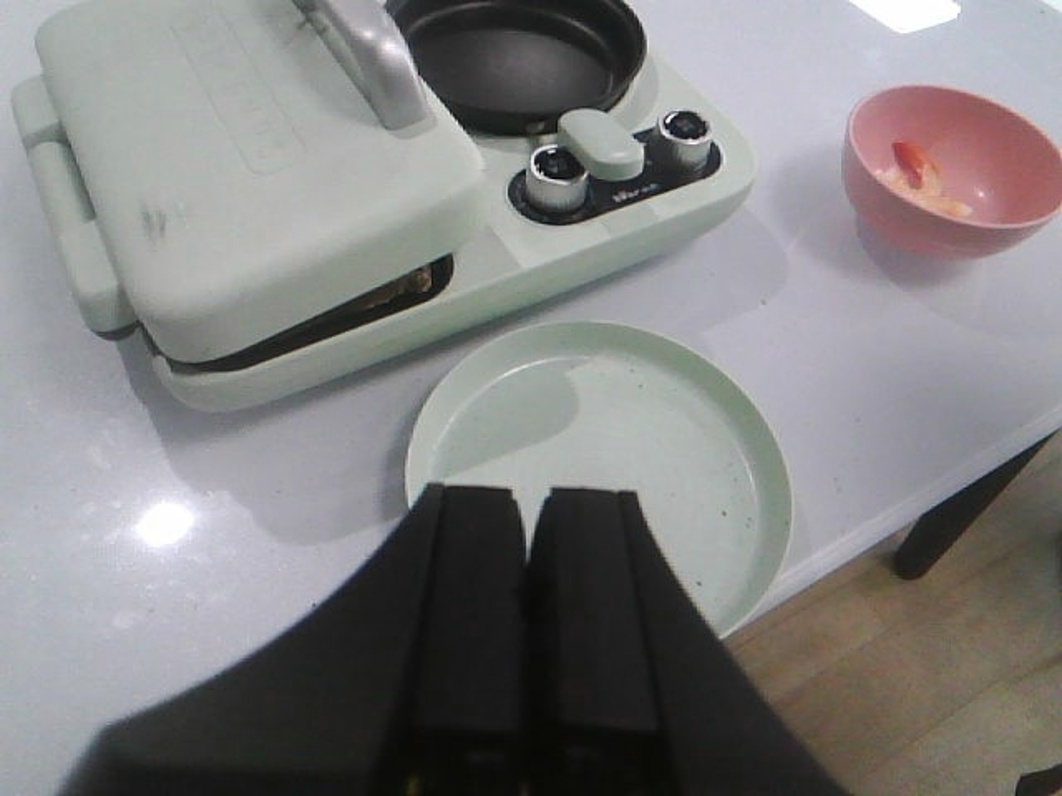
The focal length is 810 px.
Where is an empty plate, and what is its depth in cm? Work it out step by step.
Position in the image: (747, 430)
Edges: (441, 381), (790, 526)
Apparent size = √((790 − 441)² + (526 − 381)²) = 378 px
True size ≈ 18.4 cm
Distance = focal length × true size ÷ apparent size = 810 × 18.4 ÷ 378 = 39.4 cm
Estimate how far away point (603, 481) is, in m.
0.407
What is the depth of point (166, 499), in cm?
39.0
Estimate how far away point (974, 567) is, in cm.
123.6
